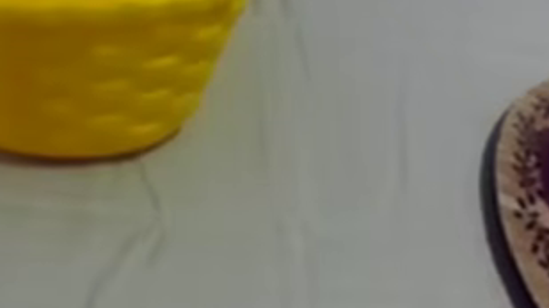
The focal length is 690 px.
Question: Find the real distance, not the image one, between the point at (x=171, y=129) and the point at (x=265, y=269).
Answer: Approximately 9.3 cm.

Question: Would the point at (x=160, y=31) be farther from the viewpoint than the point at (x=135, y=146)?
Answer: Nope.

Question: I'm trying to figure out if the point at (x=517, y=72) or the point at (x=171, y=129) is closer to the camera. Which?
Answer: The nearer one is the point at (x=171, y=129).

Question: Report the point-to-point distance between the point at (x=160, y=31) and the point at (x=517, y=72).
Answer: Estimated: 31.3 cm.

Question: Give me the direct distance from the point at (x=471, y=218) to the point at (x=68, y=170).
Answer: Roughly 23.0 cm in a straight line.

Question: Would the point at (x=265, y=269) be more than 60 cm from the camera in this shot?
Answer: Nope.

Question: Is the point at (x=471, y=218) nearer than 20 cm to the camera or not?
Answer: Nope.

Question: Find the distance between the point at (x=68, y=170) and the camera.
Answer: Maybe 36.1 cm.

